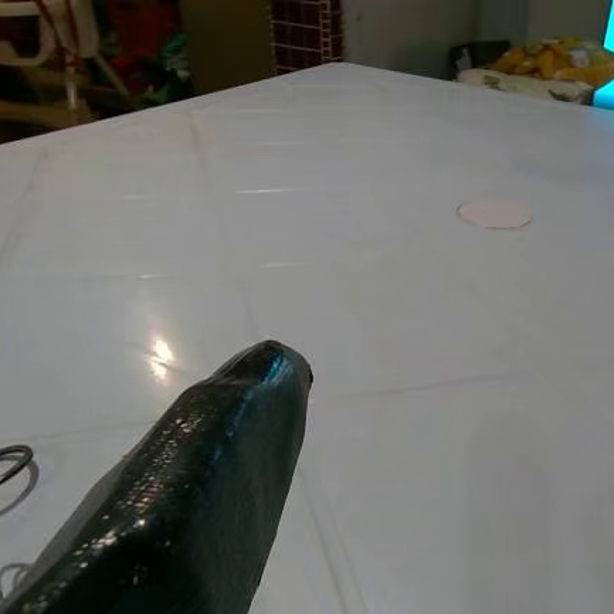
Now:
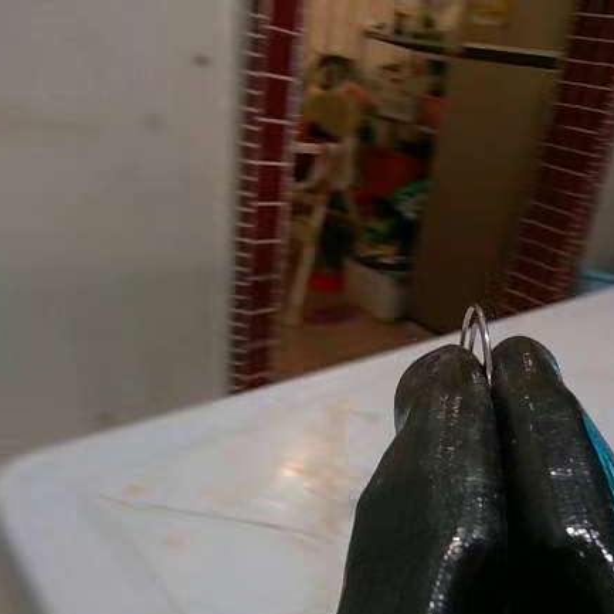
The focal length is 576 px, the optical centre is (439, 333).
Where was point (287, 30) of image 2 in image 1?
out of view
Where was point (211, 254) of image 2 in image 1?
out of view
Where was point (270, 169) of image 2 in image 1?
out of view
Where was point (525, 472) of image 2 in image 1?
on the gripper
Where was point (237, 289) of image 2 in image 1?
out of view
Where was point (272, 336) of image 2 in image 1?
out of view
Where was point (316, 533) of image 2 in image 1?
out of view
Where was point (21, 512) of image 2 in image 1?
out of view
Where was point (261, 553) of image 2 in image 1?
out of view
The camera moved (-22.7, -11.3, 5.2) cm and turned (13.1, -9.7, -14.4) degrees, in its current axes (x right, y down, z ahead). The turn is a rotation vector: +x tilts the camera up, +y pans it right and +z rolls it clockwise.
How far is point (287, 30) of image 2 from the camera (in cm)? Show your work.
Same point in image 1: out of view, so can't triangulate
Depth by eye ≈ 67.8 cm
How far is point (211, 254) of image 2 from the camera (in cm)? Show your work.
Same point in image 1: out of view, so can't triangulate
Depth by eye ≈ 76.7 cm
